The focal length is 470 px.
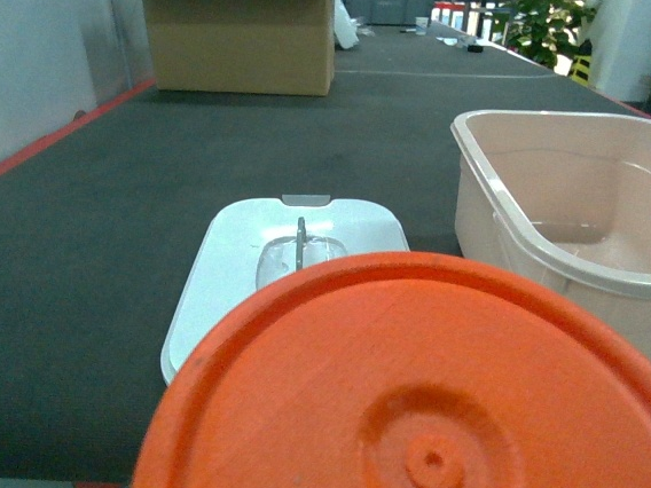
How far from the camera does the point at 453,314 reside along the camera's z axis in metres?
0.089

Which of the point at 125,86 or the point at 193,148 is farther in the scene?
the point at 125,86

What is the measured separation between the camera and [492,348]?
0.276ft

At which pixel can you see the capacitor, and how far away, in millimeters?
[428,399], 79 millimeters

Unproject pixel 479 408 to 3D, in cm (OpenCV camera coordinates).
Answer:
(2.6, 2.7, 7.6)

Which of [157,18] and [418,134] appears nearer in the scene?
[418,134]

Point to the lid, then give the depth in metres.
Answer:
(232,260), 0.503 metres

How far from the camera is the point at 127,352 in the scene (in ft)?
1.307

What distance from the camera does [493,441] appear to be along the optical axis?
74 mm

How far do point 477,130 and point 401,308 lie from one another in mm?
476

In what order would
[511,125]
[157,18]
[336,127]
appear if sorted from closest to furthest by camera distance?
1. [511,125]
2. [336,127]
3. [157,18]

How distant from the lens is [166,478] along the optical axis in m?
0.068

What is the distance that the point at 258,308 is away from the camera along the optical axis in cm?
8.9

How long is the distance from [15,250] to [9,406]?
25.3 centimetres

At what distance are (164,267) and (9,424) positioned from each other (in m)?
0.212

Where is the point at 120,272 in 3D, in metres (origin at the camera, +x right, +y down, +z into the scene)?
(-0.225, 0.031, 0.502)

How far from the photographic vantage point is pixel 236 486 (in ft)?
0.223

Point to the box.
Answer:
(540,227)

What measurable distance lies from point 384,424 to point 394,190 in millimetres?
643

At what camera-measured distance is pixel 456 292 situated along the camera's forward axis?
93 mm
